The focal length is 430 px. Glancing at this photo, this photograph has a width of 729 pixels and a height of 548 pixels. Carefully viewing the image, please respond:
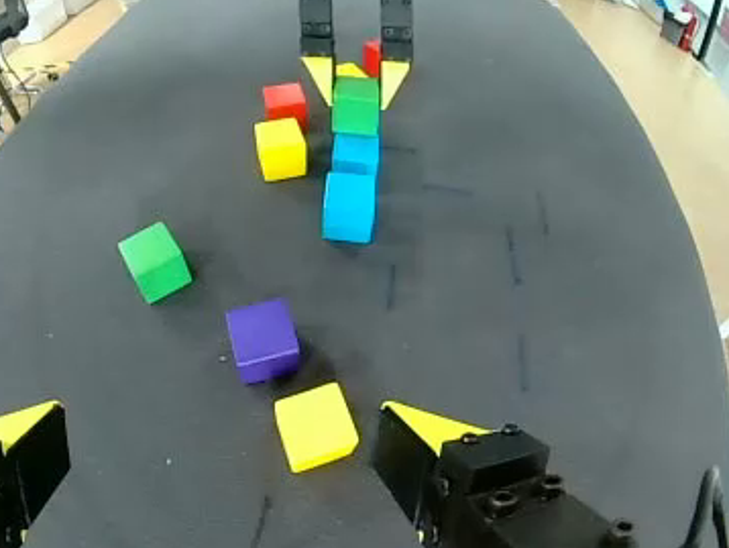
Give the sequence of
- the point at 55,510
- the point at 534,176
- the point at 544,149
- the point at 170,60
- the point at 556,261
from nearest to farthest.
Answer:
the point at 55,510 → the point at 556,261 → the point at 534,176 → the point at 544,149 → the point at 170,60

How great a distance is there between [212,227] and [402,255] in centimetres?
12.3

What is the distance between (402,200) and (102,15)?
3.065 meters

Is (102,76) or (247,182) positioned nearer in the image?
(247,182)

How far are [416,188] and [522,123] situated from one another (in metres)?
0.153

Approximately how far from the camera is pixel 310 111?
34.6cm

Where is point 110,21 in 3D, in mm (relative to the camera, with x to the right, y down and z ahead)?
(-1522, -1672, 2075)

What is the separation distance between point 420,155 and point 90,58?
0.407m

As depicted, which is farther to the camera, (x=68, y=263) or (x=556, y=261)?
(x=556, y=261)

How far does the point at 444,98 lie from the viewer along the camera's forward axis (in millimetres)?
374

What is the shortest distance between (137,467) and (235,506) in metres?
0.054

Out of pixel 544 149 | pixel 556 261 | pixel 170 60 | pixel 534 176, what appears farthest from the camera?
pixel 170 60

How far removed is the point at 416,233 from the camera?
281mm

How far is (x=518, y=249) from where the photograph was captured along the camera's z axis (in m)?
0.283

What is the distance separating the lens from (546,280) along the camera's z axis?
0.889ft

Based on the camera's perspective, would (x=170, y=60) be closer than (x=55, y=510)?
No

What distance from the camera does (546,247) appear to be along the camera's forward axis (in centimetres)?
28.7

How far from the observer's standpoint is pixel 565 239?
29.3cm

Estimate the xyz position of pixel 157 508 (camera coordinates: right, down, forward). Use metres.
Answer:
(-0.091, 0.116, 0.168)

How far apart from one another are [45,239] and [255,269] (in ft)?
0.526

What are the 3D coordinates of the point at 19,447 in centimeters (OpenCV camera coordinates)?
(-7.1, 4.0, 6.6)

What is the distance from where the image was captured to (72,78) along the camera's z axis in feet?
1.206

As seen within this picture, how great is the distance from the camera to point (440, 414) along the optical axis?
216mm
